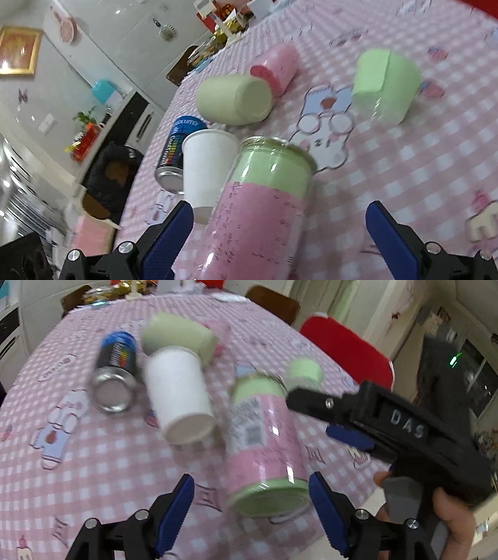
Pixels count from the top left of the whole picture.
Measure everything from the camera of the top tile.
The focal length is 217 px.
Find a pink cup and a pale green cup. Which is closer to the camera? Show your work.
Pink cup: at (280, 72), depth ~ 29.7 cm
Pale green cup: at (234, 100), depth ~ 25.9 cm
Compare the depths: 25.9 < 29.7
Closer to the camera: pale green cup
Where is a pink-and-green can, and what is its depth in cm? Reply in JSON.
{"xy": [252, 240], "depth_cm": 12.1}
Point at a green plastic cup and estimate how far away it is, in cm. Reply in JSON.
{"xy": [385, 86], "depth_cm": 14.5}
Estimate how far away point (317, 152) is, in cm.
21.5
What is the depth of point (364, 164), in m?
0.176
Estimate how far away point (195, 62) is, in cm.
88.8
